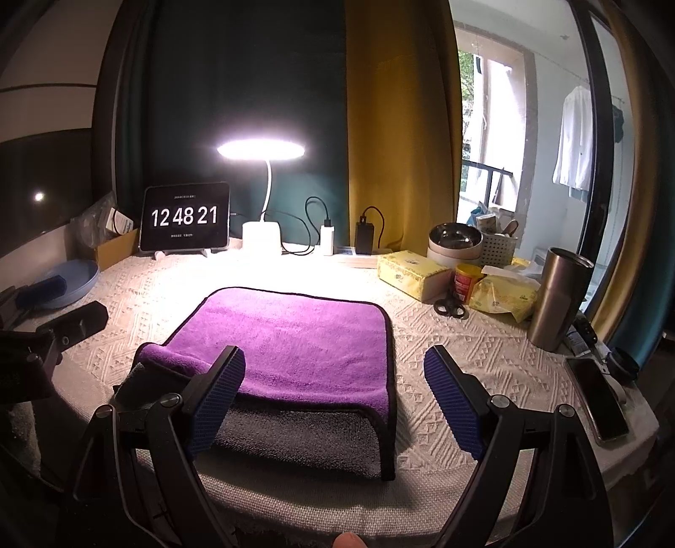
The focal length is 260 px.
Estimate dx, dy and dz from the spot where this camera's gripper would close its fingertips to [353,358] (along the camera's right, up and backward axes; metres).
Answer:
(0.023, -0.064, -0.178)

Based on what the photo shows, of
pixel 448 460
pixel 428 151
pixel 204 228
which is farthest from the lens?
pixel 204 228

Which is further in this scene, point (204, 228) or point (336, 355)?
point (204, 228)

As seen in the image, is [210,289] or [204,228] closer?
[210,289]

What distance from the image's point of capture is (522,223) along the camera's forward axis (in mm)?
1854

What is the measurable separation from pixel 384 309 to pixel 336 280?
136 mm

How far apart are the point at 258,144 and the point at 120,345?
39.7 cm

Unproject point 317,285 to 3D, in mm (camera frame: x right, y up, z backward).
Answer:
(-30, -18, -488)

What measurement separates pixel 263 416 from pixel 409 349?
8.25 inches

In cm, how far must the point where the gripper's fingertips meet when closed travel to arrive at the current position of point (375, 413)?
11.7

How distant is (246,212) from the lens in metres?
0.651

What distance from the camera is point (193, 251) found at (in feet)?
1.961

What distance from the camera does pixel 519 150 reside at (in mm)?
1640

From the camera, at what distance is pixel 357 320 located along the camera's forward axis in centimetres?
38.4

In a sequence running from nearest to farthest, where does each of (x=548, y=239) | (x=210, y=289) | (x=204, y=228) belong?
(x=210, y=289)
(x=204, y=228)
(x=548, y=239)

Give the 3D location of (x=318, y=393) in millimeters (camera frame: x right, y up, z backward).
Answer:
(-16, -121, -248)

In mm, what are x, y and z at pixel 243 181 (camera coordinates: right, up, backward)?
(-234, 244, -615)

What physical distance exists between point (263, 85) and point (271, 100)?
51mm

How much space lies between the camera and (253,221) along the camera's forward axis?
655mm

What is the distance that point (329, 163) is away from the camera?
566mm

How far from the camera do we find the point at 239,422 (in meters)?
0.194

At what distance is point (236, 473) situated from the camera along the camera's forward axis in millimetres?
159

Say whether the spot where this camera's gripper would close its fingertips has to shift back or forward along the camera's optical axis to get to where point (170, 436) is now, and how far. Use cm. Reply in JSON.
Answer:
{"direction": "back", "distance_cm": 7.8}

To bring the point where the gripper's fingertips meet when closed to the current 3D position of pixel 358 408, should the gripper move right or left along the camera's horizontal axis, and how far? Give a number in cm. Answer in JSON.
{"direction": "right", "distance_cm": 2.1}

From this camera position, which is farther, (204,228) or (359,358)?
(204,228)

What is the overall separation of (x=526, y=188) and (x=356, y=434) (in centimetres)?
242.1

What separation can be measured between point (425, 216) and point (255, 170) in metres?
0.429
